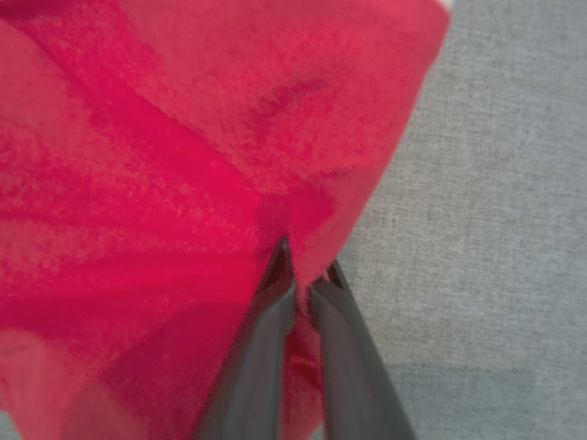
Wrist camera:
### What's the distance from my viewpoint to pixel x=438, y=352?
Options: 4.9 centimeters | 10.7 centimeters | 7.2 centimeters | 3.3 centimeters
10.7 centimeters

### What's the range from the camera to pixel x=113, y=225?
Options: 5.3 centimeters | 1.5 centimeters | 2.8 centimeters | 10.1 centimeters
10.1 centimeters

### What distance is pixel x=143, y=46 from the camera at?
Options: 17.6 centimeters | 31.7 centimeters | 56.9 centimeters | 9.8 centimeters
9.8 centimeters

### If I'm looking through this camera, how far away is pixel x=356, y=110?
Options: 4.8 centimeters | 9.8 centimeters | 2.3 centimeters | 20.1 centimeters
9.8 centimeters

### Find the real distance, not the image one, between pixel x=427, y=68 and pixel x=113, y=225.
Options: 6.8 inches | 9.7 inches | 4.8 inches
4.8 inches

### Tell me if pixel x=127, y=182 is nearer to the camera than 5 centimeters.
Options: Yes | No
No

